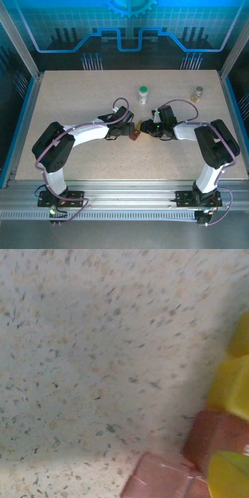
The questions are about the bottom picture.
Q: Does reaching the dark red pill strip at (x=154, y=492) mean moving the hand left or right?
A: right
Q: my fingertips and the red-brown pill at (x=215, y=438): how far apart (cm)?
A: around 6.0 cm
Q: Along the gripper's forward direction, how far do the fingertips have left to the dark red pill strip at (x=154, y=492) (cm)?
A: around 1.7 cm
